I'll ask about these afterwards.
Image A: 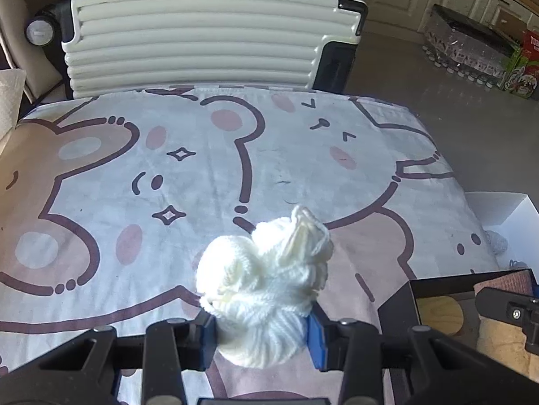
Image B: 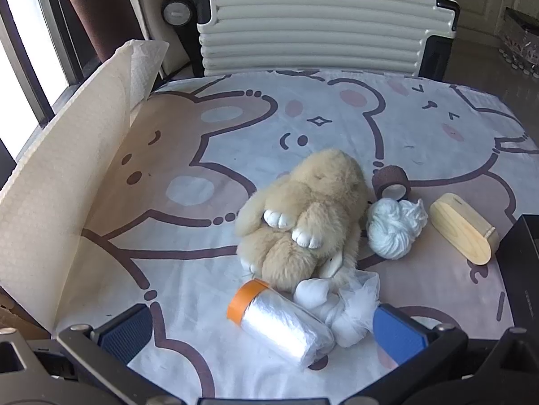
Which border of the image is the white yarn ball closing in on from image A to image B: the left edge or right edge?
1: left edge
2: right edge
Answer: 2
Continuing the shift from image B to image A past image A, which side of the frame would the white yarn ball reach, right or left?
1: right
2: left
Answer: 2
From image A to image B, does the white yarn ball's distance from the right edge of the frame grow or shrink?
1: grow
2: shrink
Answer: 2
